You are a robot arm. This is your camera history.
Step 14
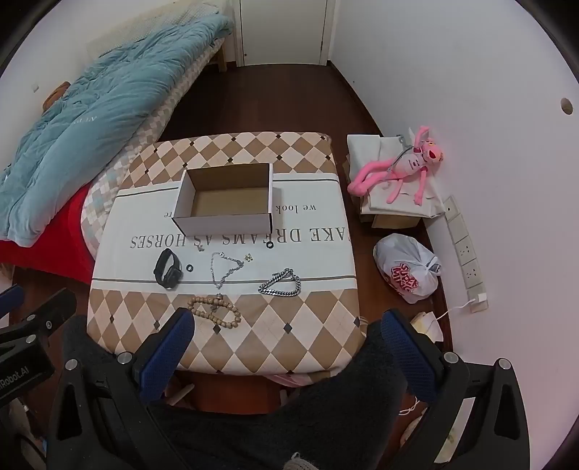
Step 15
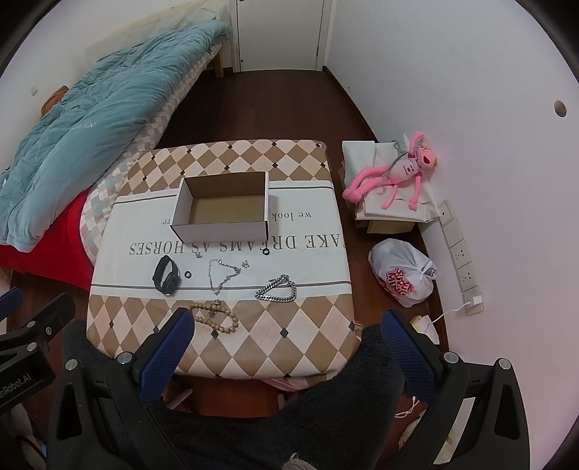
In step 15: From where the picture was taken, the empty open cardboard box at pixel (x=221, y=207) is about 46 centimeters away.
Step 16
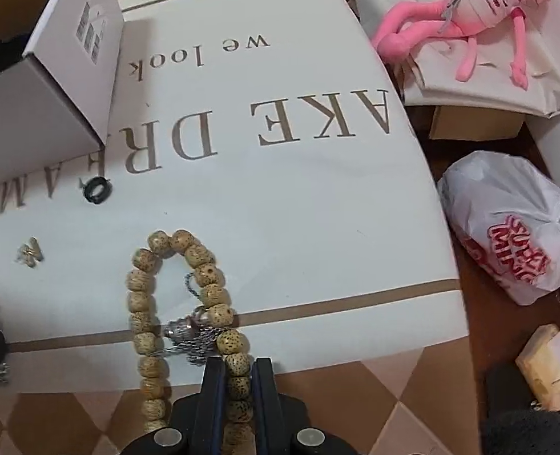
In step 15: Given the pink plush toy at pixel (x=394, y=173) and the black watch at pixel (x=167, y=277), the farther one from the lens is the pink plush toy.
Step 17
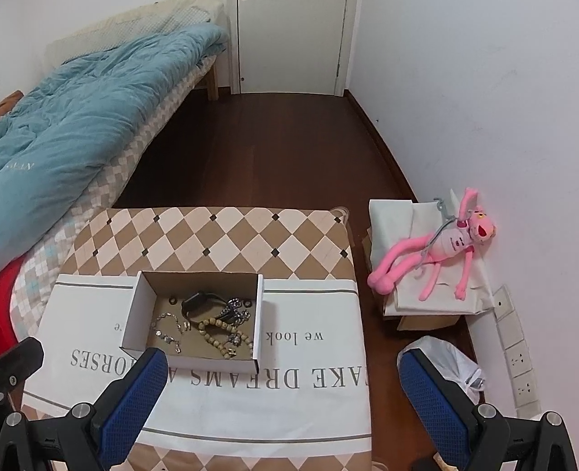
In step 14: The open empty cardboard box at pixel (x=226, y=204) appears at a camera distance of 45 centimeters.
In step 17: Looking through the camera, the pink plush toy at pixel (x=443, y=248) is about 76 centimeters away.
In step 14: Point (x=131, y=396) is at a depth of 4 centimeters.
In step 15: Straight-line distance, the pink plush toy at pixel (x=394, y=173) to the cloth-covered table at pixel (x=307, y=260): 65 centimeters.
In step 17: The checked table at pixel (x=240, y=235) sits 50 centimeters from the camera.
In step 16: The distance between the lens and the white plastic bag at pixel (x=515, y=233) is 44 centimeters.
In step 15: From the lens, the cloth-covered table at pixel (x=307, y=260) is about 42 centimeters away.
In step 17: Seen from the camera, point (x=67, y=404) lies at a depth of 27 centimeters.
